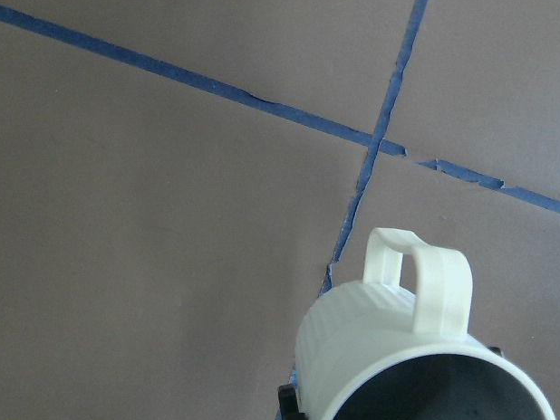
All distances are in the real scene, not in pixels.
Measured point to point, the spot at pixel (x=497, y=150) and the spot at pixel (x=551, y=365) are 222 millimetres apart.
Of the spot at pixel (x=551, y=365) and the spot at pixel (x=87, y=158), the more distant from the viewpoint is the spot at pixel (x=551, y=365).
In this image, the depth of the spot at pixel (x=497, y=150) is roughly 362 millimetres.
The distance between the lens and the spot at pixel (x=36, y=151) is 302 millimetres.
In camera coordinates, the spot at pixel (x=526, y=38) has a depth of 350 millimetres.
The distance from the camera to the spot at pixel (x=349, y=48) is 327 millimetres.
